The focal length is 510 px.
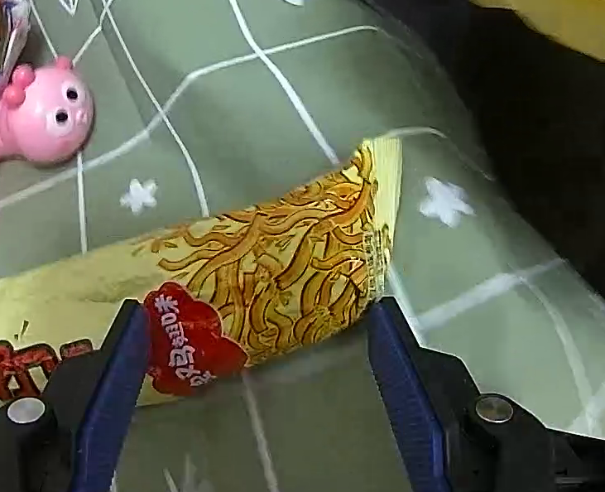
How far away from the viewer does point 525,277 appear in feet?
0.44

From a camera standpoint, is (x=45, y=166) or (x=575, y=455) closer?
(x=575, y=455)

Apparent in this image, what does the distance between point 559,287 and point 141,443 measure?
0.426 feet

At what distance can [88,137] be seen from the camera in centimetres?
18.6

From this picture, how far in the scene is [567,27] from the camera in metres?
0.07

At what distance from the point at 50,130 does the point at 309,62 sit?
98 mm

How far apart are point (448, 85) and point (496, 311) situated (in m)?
0.12

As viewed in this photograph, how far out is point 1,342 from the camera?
4.84 inches

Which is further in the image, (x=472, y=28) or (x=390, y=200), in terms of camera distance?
(x=472, y=28)

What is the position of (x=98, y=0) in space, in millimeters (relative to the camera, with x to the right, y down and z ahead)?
(-80, -95, 173)

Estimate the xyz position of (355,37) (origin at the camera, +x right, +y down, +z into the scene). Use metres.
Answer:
(0.019, -0.071, 0.165)

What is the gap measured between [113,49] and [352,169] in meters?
0.11

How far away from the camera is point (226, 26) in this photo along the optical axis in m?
0.16

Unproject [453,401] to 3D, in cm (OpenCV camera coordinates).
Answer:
(2.7, 2.8, 8.5)

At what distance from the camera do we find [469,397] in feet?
0.28

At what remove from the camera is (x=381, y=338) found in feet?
0.36

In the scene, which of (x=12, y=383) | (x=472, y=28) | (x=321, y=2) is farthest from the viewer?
(x=472, y=28)

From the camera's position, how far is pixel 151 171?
17.6cm

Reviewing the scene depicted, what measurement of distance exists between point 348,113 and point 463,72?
0.348 ft

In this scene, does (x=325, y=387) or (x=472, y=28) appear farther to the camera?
(x=472, y=28)

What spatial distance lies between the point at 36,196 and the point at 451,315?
16.1cm

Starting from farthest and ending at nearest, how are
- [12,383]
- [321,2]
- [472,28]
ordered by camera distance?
[472,28], [321,2], [12,383]

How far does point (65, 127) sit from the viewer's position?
0.560 feet
